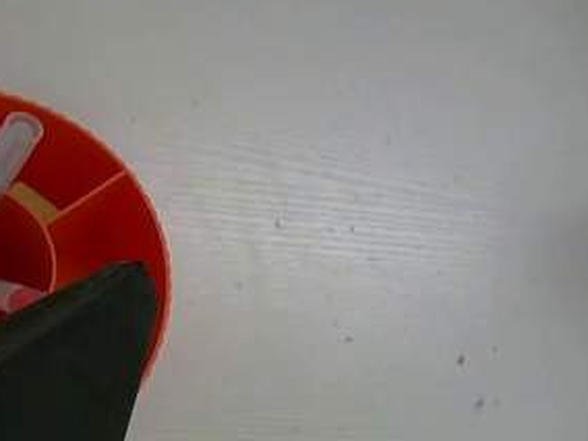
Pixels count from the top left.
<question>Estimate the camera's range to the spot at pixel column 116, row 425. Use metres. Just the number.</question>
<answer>0.142</answer>
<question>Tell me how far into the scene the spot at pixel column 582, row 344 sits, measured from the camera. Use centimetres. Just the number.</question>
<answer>48.9</answer>
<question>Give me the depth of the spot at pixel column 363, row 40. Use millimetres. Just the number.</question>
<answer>495</answer>
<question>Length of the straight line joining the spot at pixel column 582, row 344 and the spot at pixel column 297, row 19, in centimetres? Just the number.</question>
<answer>26.6</answer>
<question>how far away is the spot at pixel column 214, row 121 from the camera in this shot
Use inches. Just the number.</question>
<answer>17.7</answer>
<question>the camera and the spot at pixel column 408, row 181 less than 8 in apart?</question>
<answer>No.</answer>
